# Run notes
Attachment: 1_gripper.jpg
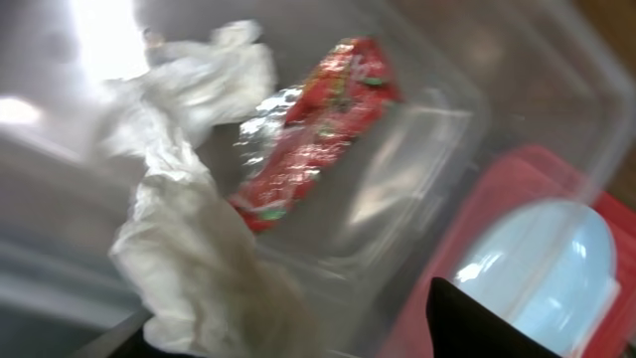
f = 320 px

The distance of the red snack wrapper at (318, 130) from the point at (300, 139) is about 13 mm.
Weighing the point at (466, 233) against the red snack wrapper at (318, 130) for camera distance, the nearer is the red snack wrapper at (318, 130).
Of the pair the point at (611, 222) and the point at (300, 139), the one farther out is the point at (611, 222).
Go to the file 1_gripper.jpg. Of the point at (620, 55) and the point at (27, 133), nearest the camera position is the point at (27, 133).
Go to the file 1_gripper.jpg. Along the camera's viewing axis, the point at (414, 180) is 241 mm out.
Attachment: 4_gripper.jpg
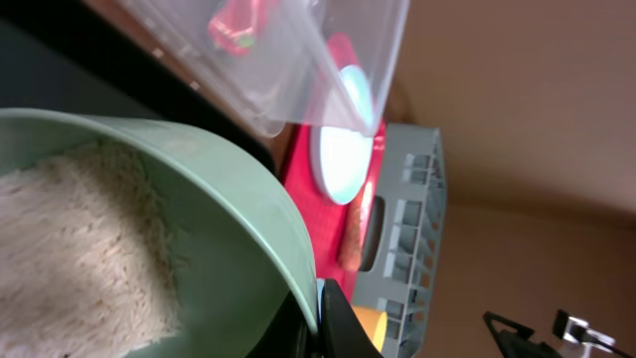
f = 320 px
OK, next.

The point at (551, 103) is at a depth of 619 mm.
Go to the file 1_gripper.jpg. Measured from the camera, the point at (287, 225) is 223 mm away.
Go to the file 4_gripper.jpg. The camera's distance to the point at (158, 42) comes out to 196 mm.
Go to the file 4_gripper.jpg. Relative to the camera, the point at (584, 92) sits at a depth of 573 mm.
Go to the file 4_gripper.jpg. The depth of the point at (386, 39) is 290 mm.
